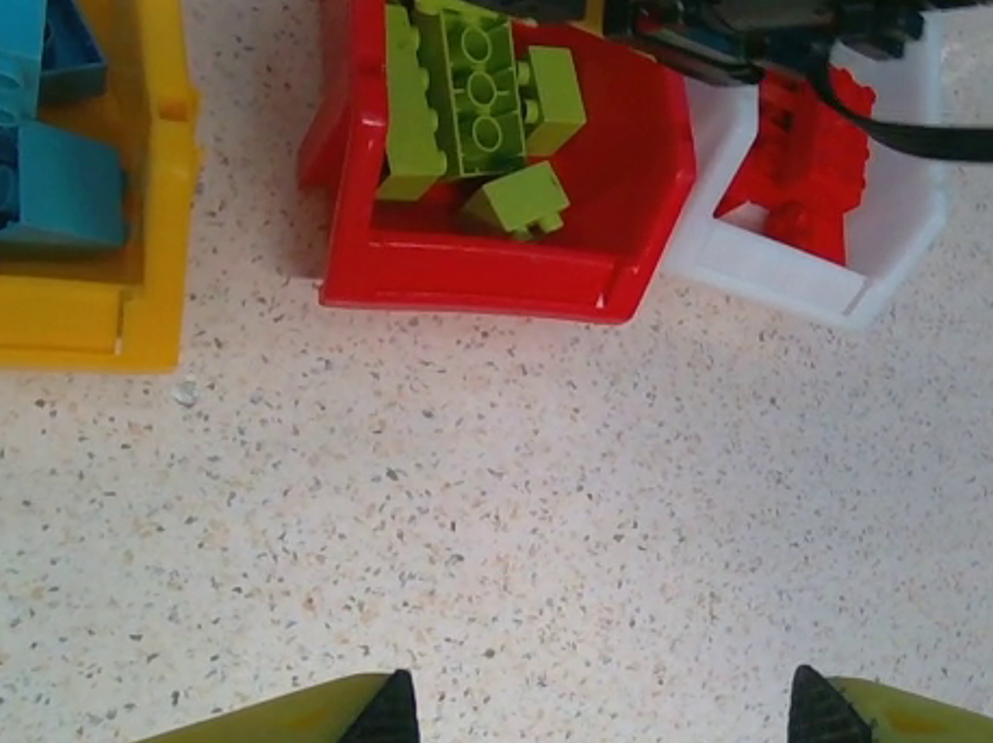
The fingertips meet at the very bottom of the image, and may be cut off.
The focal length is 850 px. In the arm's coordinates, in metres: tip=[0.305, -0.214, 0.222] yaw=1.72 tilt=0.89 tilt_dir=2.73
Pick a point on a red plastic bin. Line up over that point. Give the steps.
Red plastic bin: at (400, 256)
Spot straight below the gripper: (245, 650)
Gap right in the picture ≈ 0.027 m
Gap up in the picture ≈ 0.123 m
Picture right, in the arm's axes = (cos(yaw), sin(yaw)) = (cos(1.72), sin(1.72)) = (-0.149, 0.989)
Picture up, in the arm's axes = (-sin(yaw), cos(yaw)) = (-0.989, -0.149)
Move = gap right × picture right + gap up × picture up = 0.027 × (-0.149, 0.989) + 0.123 × (-0.989, -0.149) = (-0.126, 0.008) m
Target = tip + move = (0.305, -0.214) + (-0.126, 0.008) = (0.179, -0.206) m
Distance to move = √((-0.126)² + 0.008²) = 0.126 m
Lined up before the move (within 0.02 m)? 0.126 ≥ 0.02, so no
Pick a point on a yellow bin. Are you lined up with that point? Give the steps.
Yellow bin: at (105, 313)
Spot straight below the gripper: (245, 650)
Gap right in the picture ≈ -0.053 m
Gap up in the picture ≈ 0.091 m
Picture right, in the arm's axes = (cos(yaw), sin(yaw)) = (cos(1.72), sin(1.72)) = (-0.149, 0.989)
Picture up, in the arm's axes = (-sin(yaw), cos(yaw)) = (-0.989, -0.149)
Move = gap right × picture right + gap up × picture up = -0.053 × (-0.149, 0.989) + 0.091 × (-0.989, -0.149) = (-0.082, -0.066) m
Target = tip + move = (0.305, -0.214) + (-0.082, -0.066) = (0.223, -0.280) m
Distance to move = √((-0.082)² + (-0.066)²) = 0.105 m
Lined up (within 0.02 m)? 0.105 ≥ 0.02, so no
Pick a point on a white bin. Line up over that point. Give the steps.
White bin: at (727, 256)
Spot straight below the gripper: (245, 650)
Gap right in the picture ≈ 0.165 m
Gap up in the picture ≈ 0.157 m
Picture right, in the arm's axes = (cos(yaw), sin(yaw)) = (cos(1.72), sin(1.72)) = (-0.149, 0.989)
Picture up, in the arm's axes = (-sin(yaw), cos(yaw)) = (-0.989, -0.149)
Move = gap right × picture right + gap up × picture up = 0.165 × (-0.149, 0.989) + 0.157 × (-0.989, -0.149) = (-0.180, 0.140) m
Target = tip + move = (0.305, -0.214) + (-0.180, 0.140) = (0.125, -0.074) m
Distance to move = √((-0.180)² + 0.140²) = 0.228 m
Lined up before the move (within 0.02 m)? 0.228 ≥ 0.02, so no
